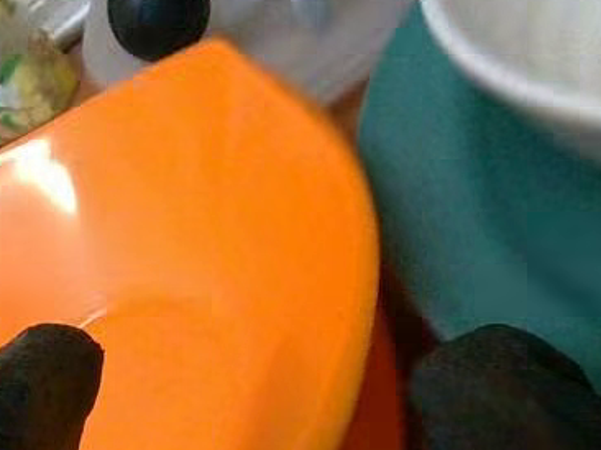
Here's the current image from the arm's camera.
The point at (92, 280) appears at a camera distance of 22.0 cm.
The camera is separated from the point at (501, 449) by 7.9 cm.
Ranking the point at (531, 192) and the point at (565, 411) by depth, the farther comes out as the point at (531, 192).
